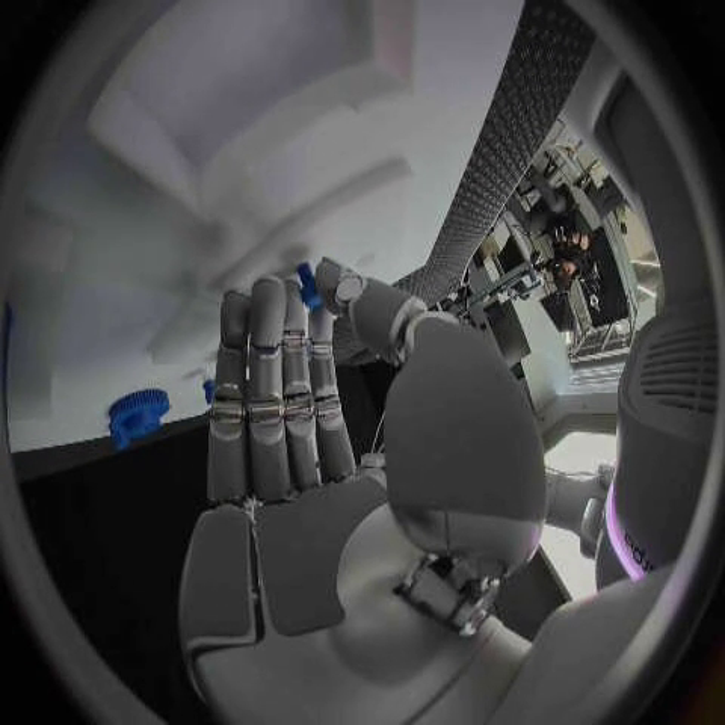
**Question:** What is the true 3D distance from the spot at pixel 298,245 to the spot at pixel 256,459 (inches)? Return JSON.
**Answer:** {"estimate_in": 3.4}

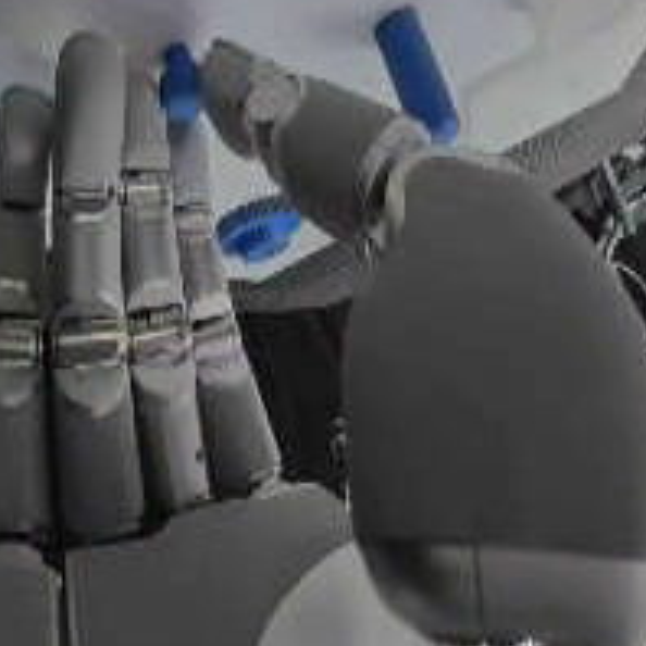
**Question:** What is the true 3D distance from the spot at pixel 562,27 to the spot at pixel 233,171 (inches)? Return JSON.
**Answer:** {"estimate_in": 7.2}

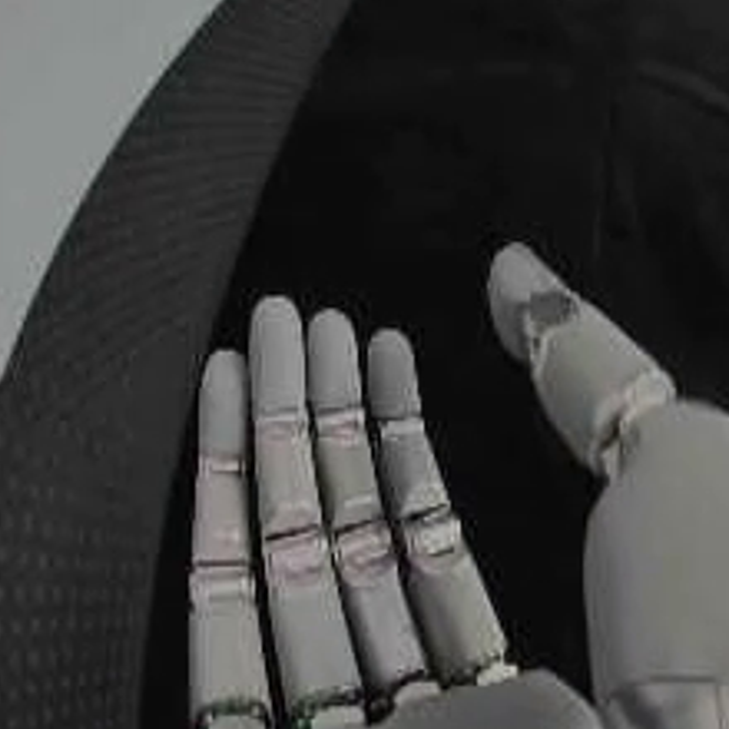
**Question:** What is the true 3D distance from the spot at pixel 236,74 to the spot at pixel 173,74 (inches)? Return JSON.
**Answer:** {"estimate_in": 2.5}

